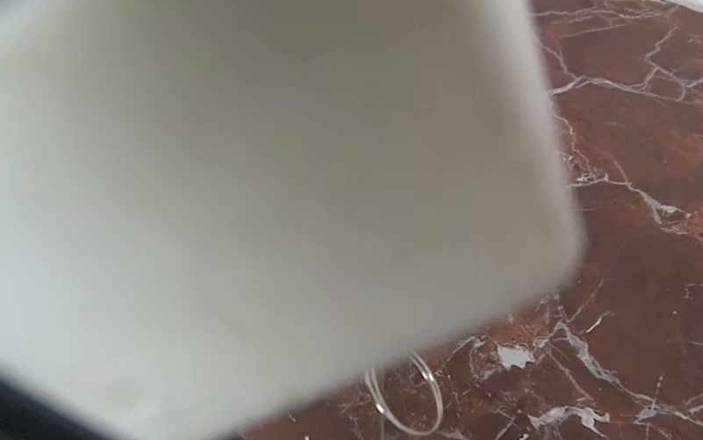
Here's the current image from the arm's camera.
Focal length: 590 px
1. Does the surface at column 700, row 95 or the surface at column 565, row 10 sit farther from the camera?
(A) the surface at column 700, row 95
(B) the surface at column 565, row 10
B
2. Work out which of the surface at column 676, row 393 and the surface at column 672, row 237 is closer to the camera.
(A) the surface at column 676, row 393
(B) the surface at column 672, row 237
A
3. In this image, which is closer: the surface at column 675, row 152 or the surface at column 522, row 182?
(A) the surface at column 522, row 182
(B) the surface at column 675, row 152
A
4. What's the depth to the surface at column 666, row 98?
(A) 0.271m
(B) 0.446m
B
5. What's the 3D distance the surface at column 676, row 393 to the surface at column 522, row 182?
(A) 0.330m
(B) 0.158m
A
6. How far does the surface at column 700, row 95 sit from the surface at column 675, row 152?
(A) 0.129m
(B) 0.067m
B
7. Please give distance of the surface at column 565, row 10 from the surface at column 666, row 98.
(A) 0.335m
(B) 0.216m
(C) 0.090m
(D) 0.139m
D
